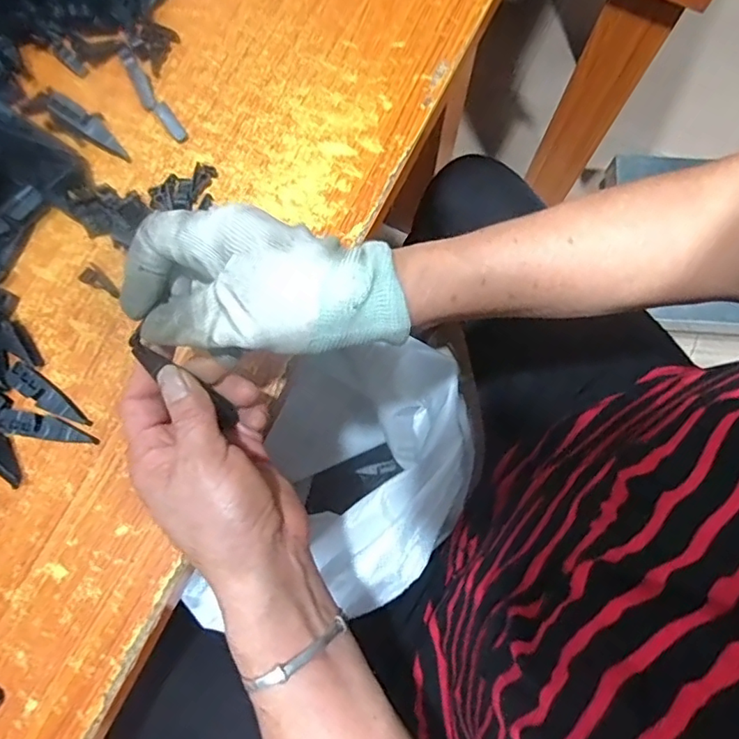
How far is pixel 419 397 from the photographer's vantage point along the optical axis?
0.556 m

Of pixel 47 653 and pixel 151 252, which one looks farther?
pixel 47 653

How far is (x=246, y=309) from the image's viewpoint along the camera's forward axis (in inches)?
10.21

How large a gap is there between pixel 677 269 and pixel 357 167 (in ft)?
0.777

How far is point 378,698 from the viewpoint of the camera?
0.923ft

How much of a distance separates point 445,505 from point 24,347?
336mm

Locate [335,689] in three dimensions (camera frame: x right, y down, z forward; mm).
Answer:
(-16, 155, 265)

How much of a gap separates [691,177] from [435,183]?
0.343 m

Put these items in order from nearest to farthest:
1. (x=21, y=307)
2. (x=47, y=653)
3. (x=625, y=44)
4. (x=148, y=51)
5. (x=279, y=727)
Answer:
(x=279, y=727) < (x=47, y=653) < (x=21, y=307) < (x=148, y=51) < (x=625, y=44)

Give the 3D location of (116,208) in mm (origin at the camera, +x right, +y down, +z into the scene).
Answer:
(-180, -114, 389)

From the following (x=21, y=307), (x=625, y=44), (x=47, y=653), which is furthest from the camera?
(x=625, y=44)

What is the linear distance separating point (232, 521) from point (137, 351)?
107 mm

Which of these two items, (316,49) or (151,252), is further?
(316,49)

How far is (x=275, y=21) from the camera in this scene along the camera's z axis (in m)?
0.446

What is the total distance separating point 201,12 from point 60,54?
117 mm

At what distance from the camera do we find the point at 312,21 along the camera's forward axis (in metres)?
0.445

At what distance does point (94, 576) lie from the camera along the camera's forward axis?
352 mm

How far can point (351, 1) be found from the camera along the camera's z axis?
450 mm

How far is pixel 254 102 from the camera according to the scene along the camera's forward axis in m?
0.430

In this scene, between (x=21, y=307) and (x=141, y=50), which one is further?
(x=141, y=50)

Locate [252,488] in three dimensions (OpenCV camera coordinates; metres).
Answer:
(-0.058, 0.059, 0.273)

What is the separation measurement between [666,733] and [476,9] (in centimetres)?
48.9

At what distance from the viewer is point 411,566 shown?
17.06 inches
